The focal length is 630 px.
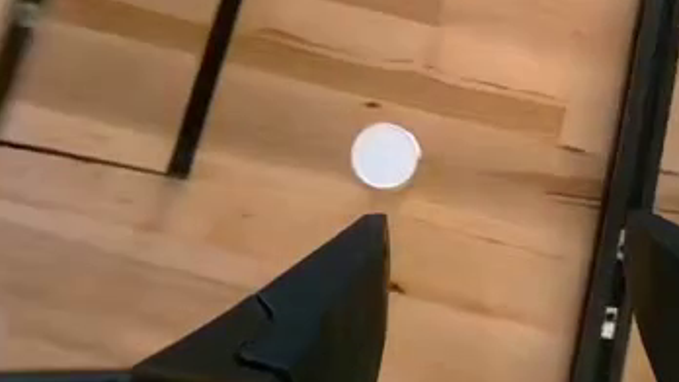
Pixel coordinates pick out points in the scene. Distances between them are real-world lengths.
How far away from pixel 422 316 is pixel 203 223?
0.115 m

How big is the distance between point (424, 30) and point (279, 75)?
78mm

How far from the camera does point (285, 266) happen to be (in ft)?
1.052

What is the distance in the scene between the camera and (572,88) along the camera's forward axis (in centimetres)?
31.0

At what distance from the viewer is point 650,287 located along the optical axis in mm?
90

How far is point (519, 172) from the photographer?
12.20 inches

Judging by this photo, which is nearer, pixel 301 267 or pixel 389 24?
pixel 301 267

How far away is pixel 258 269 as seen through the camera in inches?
12.67

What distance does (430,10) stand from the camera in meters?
0.322

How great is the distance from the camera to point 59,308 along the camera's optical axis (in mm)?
331

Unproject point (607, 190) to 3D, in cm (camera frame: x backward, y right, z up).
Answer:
(-30.0, 13.4, 0.0)

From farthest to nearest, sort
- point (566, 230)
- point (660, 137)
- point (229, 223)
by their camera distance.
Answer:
point (229, 223)
point (566, 230)
point (660, 137)

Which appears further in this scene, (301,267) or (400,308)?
(400,308)

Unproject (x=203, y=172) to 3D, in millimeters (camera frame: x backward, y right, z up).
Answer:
(-329, -65, 10)

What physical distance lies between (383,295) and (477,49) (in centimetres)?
24.3

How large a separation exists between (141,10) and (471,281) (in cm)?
21.7

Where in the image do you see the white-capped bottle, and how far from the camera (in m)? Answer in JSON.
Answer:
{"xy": [387, 158], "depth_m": 0.317}

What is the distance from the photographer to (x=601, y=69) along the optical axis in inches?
12.14
